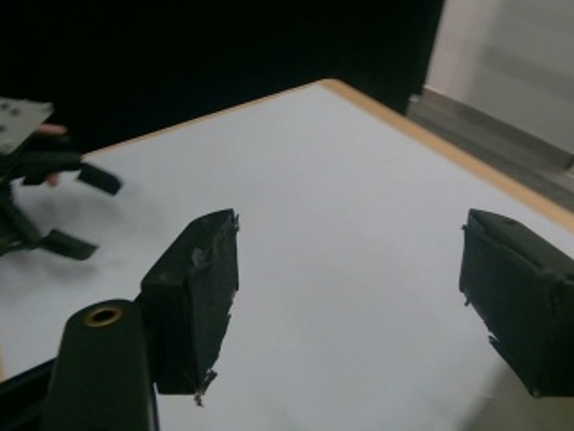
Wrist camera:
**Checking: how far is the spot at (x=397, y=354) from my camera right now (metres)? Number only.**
0.309

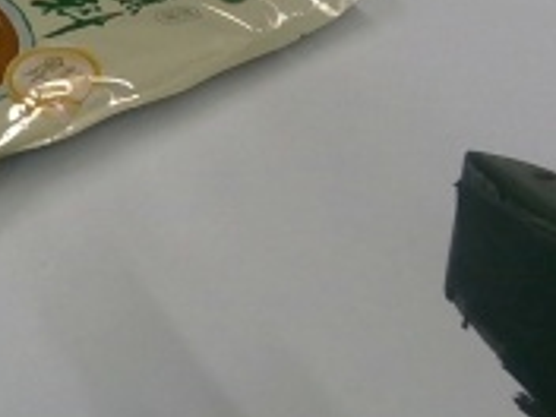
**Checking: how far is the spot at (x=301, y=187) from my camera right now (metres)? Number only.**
0.210

